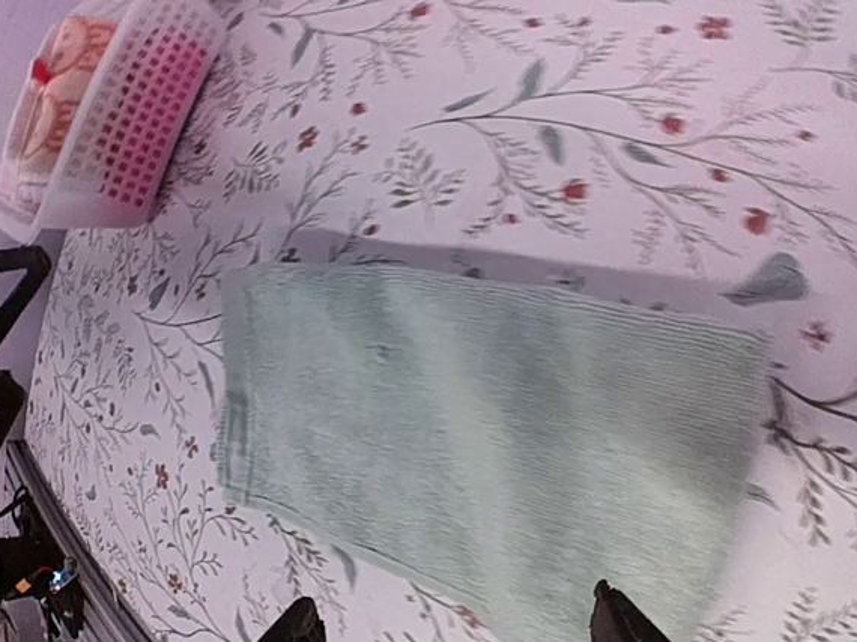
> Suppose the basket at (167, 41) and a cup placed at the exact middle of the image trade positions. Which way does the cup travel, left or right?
Left.
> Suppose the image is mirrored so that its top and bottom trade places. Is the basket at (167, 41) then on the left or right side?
Left.
